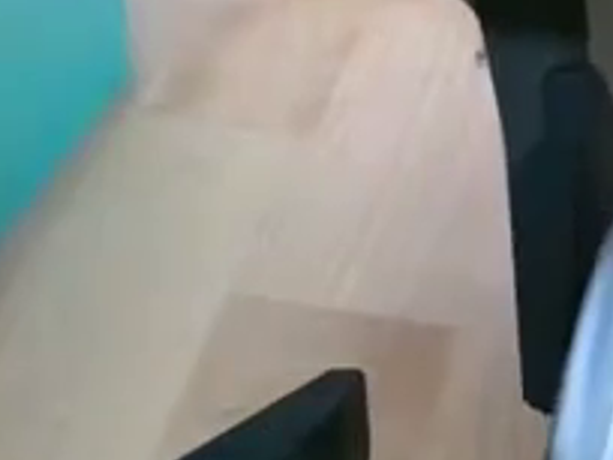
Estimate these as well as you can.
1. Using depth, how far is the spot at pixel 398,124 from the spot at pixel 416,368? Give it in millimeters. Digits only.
75
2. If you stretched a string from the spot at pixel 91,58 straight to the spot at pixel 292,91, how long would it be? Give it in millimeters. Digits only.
49
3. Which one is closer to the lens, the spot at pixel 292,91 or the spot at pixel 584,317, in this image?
spot at pixel 584,317
